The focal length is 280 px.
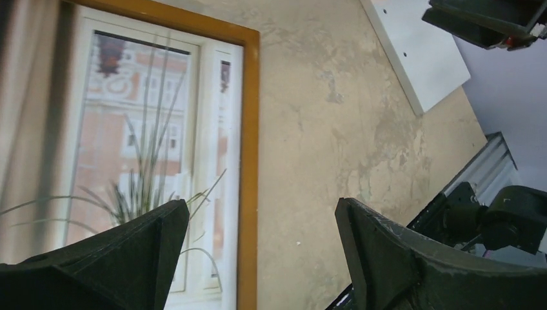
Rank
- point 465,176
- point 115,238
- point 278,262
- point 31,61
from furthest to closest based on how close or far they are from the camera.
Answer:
point 465,176 > point 278,262 > point 31,61 > point 115,238

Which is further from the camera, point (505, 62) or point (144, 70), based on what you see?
point (505, 62)

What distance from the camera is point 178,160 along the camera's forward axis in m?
0.31

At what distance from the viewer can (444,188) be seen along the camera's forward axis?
52.6 cm

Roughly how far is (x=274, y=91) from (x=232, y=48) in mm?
79

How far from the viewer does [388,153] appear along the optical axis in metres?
0.47

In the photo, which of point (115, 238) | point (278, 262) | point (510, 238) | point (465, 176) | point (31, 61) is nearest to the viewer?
point (115, 238)

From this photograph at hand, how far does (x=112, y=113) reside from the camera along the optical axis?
290mm

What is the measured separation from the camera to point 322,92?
1.410ft

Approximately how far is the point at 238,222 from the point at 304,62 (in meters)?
0.26

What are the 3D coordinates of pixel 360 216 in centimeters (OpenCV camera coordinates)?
(3.5, 2.5, 11.9)

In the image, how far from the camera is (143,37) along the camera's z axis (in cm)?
31.7

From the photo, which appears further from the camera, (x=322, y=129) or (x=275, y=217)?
(x=322, y=129)

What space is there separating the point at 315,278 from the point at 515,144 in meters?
0.58

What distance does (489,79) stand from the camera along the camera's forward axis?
23.80 inches

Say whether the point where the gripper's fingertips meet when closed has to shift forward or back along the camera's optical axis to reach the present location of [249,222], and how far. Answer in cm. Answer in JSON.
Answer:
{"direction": "forward", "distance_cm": 18.3}

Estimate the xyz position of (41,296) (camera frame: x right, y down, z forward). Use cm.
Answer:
(-4.8, 2.8, 5.6)

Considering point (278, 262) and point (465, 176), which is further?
point (465, 176)

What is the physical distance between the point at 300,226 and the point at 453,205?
309mm

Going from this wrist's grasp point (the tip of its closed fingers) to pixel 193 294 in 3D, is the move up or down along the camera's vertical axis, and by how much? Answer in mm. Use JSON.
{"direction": "down", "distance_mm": 123}

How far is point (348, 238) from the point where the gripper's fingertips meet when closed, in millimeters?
47

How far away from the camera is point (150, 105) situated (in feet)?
1.01

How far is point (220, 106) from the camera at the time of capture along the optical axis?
345 mm

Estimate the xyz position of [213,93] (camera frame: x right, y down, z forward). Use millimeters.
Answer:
(-79, -79, 344)

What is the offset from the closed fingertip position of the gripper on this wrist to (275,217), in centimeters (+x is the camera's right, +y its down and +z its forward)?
(0.4, 5.3, 21.3)

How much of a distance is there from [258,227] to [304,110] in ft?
0.59

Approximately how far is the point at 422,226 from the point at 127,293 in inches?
19.33
